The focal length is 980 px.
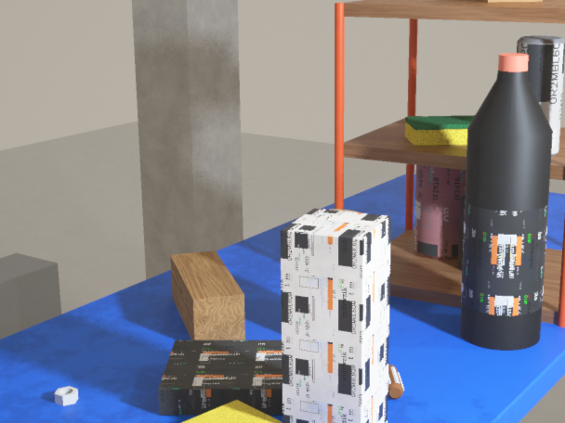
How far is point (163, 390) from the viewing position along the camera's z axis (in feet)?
2.959

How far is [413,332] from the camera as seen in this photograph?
1.093 m

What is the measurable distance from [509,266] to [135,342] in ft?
1.356

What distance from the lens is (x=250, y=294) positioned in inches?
48.00

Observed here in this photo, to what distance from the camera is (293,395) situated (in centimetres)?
81.1

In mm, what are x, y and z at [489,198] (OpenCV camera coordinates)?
(214, -13, 1005)

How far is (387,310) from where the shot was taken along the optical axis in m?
0.831

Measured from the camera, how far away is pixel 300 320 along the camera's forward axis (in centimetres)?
79.0

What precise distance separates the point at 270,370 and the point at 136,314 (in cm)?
27.6

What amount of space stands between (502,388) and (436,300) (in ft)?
0.774

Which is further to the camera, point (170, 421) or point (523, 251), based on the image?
point (523, 251)

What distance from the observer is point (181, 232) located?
237.0 centimetres

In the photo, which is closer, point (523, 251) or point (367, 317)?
point (367, 317)

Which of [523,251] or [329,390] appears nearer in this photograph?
[329,390]

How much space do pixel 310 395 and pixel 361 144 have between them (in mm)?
458

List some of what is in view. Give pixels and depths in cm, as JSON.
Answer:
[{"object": "bottle", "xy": [505, 213], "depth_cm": 100.1}, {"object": "box", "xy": [335, 326], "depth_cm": 77.9}, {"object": "block", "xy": [207, 297], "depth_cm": 105.2}]

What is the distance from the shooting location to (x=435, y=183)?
1.261 m

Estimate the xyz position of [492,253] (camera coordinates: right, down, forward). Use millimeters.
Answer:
(220, 44, 1017)
